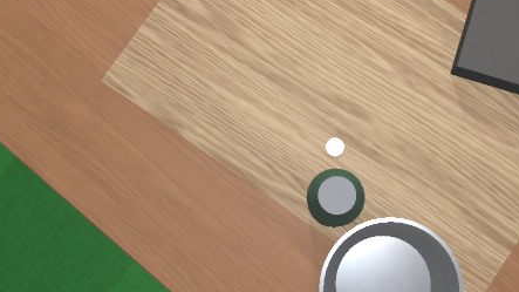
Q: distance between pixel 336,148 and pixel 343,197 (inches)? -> 4.8 inches
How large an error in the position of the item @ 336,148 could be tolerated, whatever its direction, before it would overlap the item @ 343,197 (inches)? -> 0.7 inches
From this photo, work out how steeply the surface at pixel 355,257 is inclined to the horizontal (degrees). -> 0°
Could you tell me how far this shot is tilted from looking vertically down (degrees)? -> 9°
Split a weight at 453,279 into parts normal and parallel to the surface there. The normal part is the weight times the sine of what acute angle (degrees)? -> 5°
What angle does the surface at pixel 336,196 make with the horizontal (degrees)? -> 0°
